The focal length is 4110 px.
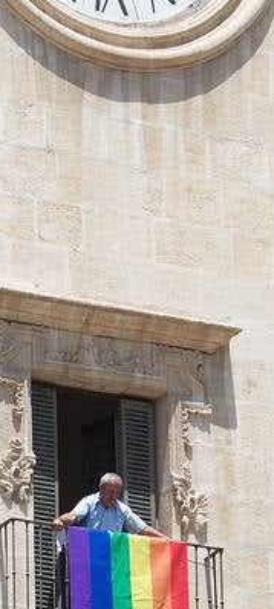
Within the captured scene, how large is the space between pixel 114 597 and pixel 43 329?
208 centimetres

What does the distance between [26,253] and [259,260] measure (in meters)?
1.97

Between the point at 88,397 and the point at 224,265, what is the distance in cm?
150

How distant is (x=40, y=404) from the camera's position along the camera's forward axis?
2977cm

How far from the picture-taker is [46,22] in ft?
101

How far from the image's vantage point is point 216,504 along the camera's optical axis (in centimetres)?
2993

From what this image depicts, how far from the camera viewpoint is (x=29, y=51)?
30607 mm

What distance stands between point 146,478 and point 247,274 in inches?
72.0

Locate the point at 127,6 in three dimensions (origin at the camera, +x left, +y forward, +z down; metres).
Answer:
(0.07, 31.26, -2.26)

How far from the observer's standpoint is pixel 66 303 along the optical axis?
2967 centimetres

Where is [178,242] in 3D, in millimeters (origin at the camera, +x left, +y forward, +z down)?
(-307, 30570, -461)

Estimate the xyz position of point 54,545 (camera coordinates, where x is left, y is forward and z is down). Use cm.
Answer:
(59, 2930, 172)

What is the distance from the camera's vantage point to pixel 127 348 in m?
30.1

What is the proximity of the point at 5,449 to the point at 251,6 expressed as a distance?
4445 millimetres

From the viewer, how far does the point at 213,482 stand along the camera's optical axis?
30.0m

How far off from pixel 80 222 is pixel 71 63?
4.31 feet

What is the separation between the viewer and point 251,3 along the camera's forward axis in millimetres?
31622

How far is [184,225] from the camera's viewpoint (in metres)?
30.7
